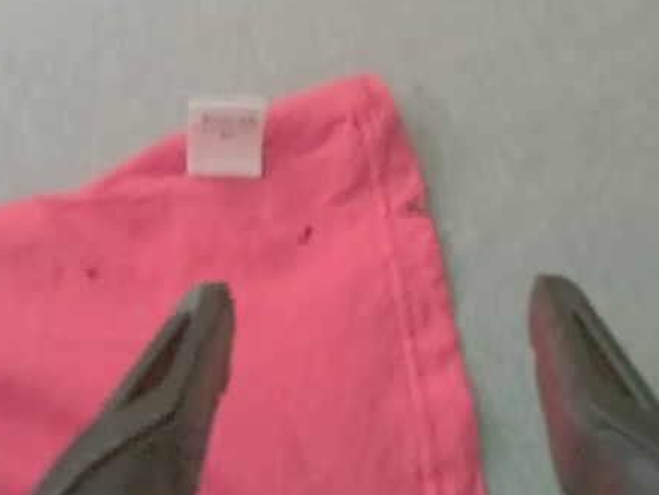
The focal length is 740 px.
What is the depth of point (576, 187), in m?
0.247
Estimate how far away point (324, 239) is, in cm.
24.4
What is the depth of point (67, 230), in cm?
24.5
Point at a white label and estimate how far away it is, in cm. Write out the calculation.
Location: (225, 116)
Endpoints: (224, 175), (227, 95)
Span in the image = √((227 - 224)² + (175 - 95)²) = 80 px
Actual span ≈ 2.8 cm
Distance = focal length × actual span / span in the image = 740 × 2.8 / 80 = 25.9 cm
